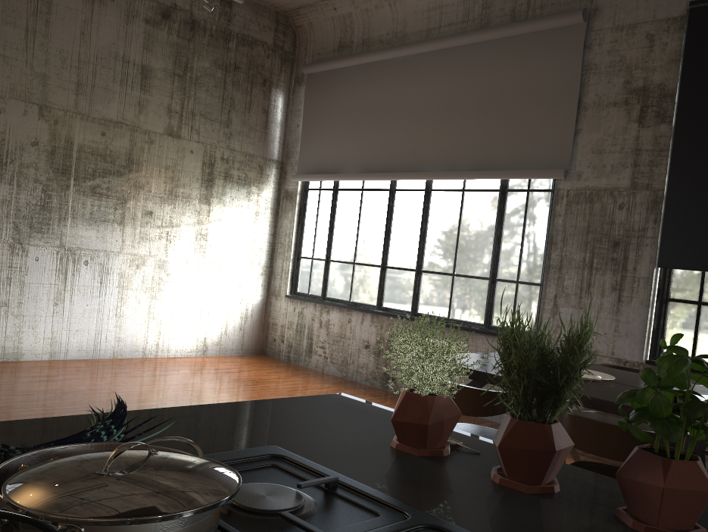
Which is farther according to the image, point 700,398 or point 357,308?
point 357,308

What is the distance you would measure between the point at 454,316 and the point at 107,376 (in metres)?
4.14

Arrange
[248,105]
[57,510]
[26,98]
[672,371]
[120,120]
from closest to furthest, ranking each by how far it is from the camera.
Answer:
[57,510]
[672,371]
[26,98]
[120,120]
[248,105]

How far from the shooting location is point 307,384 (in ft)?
27.9

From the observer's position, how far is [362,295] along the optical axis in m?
9.28

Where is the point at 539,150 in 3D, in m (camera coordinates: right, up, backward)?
(2.02, 1.26, -7.37)

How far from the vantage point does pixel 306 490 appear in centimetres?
104

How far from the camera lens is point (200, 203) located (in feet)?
31.3

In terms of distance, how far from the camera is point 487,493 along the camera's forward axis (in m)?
1.13

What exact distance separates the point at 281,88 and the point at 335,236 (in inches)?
99.9

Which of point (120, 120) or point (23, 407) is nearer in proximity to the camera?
point (23, 407)

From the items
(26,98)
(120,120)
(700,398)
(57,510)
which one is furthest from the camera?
(120,120)

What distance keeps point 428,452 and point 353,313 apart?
26.0ft

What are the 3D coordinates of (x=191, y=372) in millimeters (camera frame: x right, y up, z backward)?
(-2059, -1346, -8438)

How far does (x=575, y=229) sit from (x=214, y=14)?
5.81 metres

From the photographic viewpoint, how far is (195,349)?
381 inches

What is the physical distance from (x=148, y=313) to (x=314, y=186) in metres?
3.05

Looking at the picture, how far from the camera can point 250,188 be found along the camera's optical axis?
10118mm

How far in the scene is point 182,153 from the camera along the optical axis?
927 cm

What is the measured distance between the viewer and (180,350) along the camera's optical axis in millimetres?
9494

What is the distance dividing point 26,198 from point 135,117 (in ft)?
5.76

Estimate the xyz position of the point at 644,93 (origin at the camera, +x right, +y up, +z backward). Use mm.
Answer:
(2850, 1688, -6651)

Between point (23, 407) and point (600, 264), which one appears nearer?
point (23, 407)
